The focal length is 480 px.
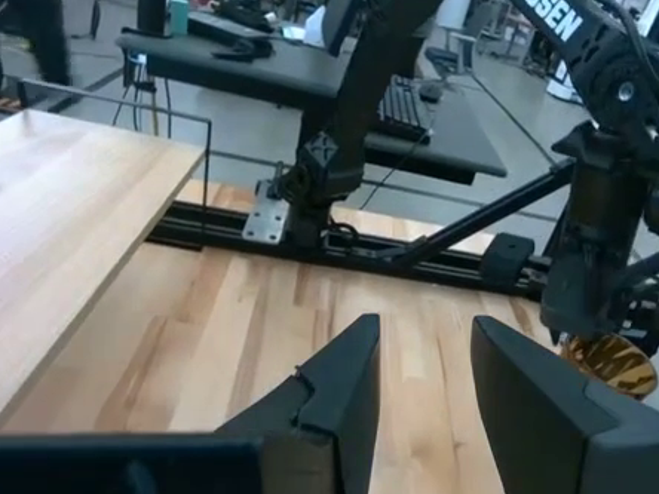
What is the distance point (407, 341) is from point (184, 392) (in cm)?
25.3

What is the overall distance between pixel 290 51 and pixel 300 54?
0.02 metres

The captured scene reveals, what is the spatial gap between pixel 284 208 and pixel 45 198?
1.146 feet

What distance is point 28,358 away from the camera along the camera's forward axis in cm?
29.1

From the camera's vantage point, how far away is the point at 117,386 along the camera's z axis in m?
0.46

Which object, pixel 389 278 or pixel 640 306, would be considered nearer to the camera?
pixel 640 306

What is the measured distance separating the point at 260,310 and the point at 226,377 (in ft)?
0.35

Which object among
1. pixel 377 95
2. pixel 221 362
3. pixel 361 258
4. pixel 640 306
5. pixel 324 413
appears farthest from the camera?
pixel 361 258

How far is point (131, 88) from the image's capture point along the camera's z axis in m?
1.01

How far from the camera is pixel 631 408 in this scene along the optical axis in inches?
2.36

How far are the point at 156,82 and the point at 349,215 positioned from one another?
488 millimetres

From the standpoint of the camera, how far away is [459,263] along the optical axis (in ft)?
2.33

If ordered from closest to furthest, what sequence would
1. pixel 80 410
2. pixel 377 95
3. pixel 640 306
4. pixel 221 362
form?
pixel 640 306
pixel 80 410
pixel 221 362
pixel 377 95

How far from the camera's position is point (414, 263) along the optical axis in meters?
0.67

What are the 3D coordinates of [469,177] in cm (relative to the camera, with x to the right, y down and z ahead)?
(29.2, -14.5, 97.6)

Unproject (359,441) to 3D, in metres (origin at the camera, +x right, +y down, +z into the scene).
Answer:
(0.005, 0.030, 0.074)

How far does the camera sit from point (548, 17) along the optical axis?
359mm

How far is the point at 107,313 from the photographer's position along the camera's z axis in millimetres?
533

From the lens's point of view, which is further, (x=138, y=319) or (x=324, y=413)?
(x=138, y=319)

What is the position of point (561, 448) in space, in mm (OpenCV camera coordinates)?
(31, 27, 61)

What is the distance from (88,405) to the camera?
1.436 feet

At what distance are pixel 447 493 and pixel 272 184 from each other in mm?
519

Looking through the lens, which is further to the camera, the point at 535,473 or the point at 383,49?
the point at 383,49
